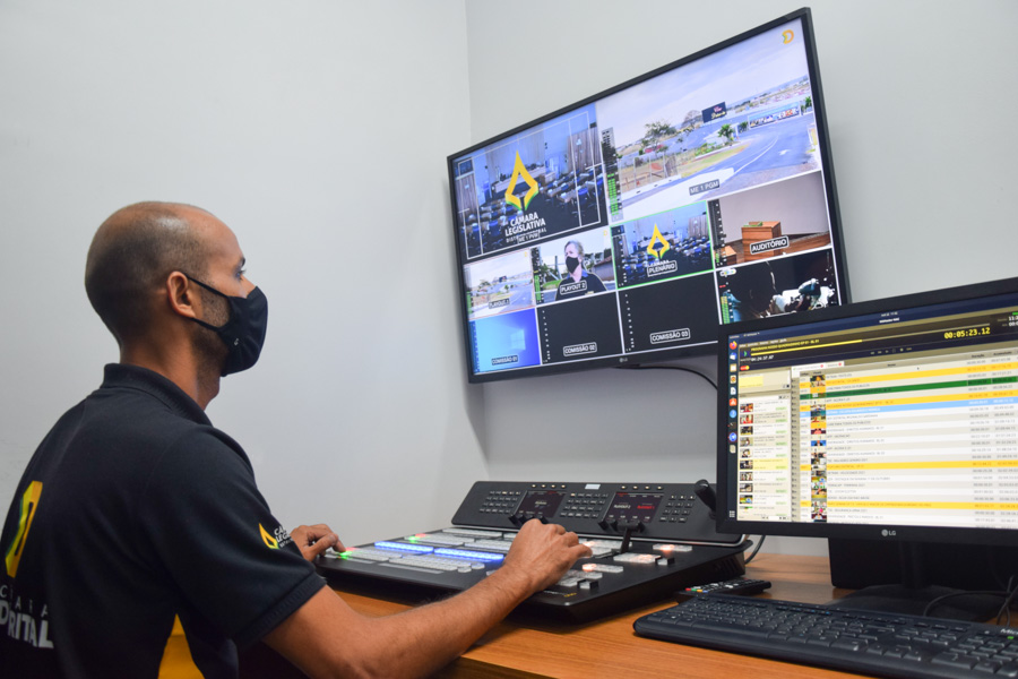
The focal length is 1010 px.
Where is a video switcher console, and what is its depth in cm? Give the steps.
Pixel: (601, 518)
Endpoints: (316, 563), (743, 539)
Size in the image = sqrt((743 - 316)^2 + (563 - 539)^2) = 428 px
Physical size ≈ 69.8 cm
Distance = focal length * physical size / size in the image = 1010 * 69.8 / 428 = 164.7 cm
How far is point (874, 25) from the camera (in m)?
1.803
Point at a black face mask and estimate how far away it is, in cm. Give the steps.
Pixel: (240, 328)
Endpoints: (238, 297), (243, 369)
Size in the image = sqrt((243 - 238)^2 + (369 - 297)^2) = 72 px
Physical size ≈ 11.4 cm
Distance = focal length * physical size / size in the image = 1010 * 11.4 / 72 = 159.9 cm
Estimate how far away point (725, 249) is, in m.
1.892
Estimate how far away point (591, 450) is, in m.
2.223
